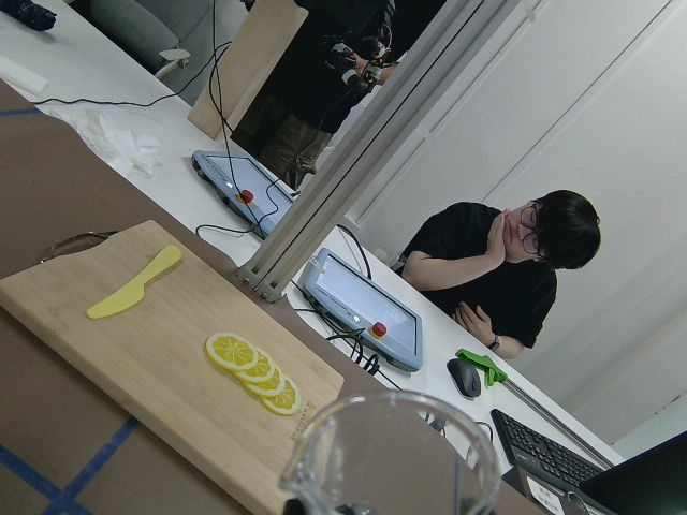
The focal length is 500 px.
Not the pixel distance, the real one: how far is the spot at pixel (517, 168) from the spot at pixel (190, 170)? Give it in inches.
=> 70 in
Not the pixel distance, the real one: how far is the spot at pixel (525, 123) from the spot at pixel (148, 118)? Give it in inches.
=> 71 in
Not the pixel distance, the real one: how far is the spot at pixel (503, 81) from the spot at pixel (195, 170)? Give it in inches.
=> 68 in
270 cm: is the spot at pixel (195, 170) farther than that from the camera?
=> No
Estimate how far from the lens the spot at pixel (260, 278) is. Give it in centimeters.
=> 68 cm
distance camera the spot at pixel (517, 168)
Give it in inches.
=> 95 in
